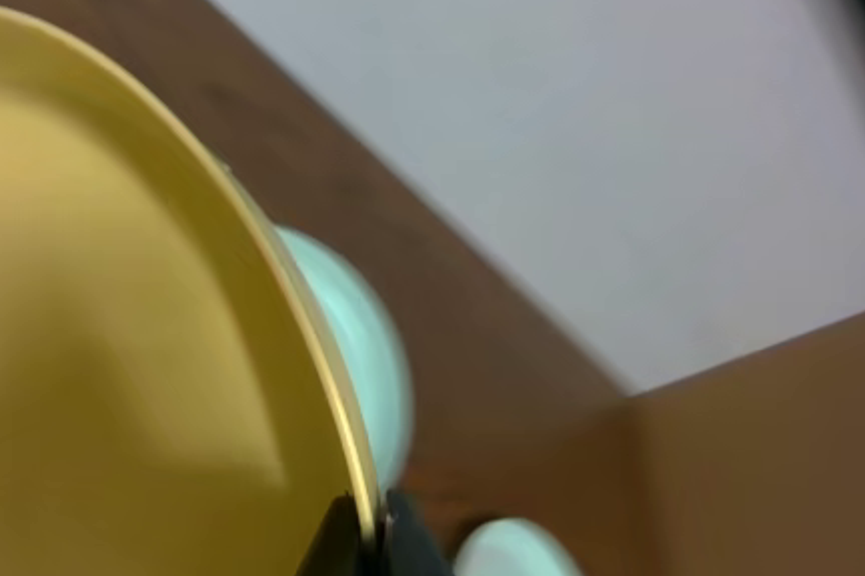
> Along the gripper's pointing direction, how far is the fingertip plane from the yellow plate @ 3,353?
5cm.
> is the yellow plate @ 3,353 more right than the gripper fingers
no
